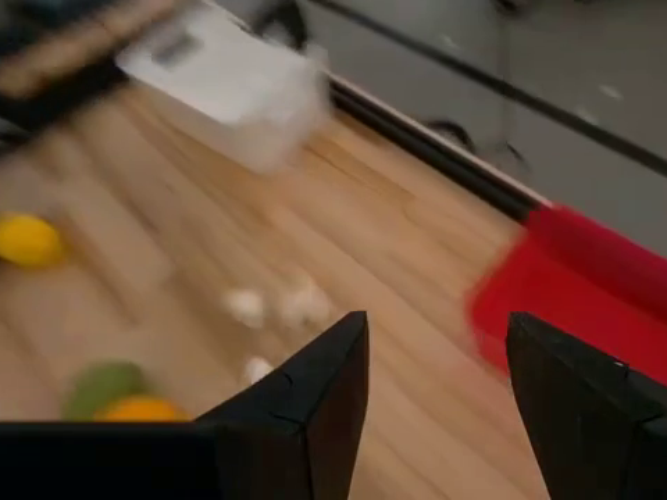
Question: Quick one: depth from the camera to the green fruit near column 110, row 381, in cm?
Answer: 33.9

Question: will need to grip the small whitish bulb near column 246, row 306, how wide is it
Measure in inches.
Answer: 1.3

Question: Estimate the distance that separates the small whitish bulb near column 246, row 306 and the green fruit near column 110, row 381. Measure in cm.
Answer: 11.2

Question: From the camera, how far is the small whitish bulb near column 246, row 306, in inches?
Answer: 14.9

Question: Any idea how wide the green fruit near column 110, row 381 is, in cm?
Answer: 3.3

